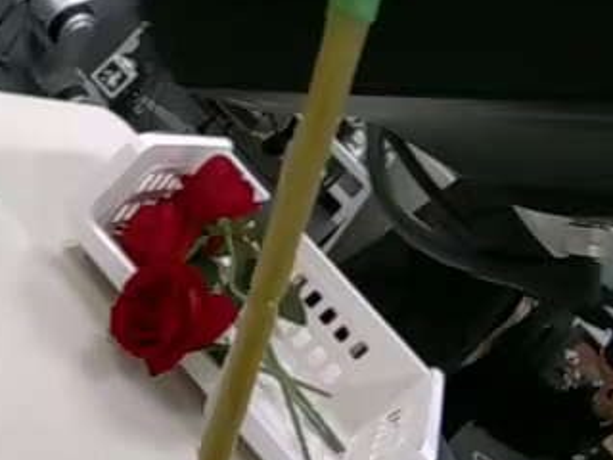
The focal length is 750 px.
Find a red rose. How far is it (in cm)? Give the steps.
Location: (161, 317)
Endpoints: (130, 351), (203, 278)
Size in the image = √((203 - 130)² + (351 - 278)²) = 103 px
Real size ≈ 8.2 cm
Depth = focal length × real size / size in the image = 750 × 8.2 / 103 = 59.7 cm
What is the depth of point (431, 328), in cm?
130.7
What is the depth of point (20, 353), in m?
0.516
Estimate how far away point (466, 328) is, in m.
1.299
